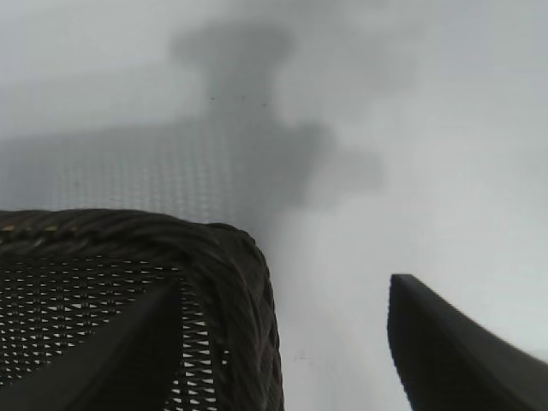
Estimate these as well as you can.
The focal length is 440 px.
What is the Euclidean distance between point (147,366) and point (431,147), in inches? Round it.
approx. 10 inches
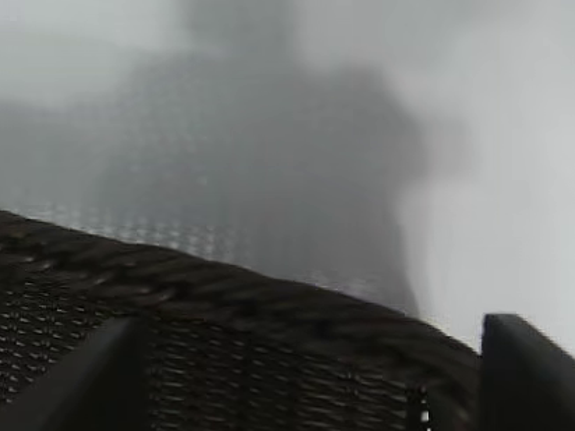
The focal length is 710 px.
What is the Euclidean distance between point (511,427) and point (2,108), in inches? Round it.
approx. 14 inches
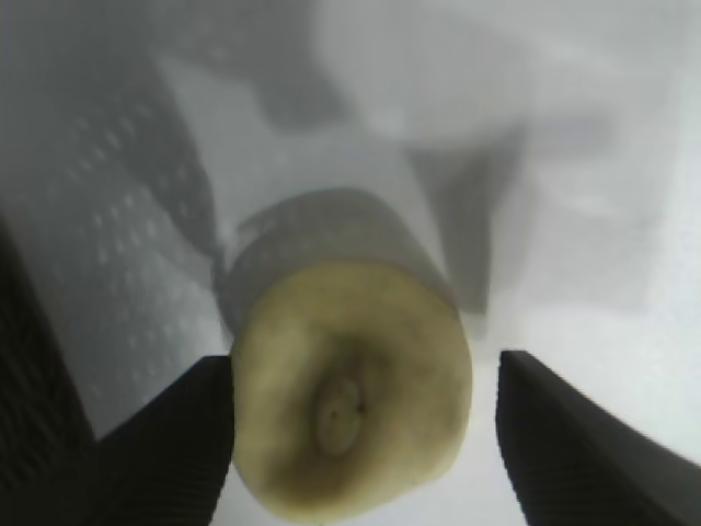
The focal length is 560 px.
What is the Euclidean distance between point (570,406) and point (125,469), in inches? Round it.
approx. 3 inches
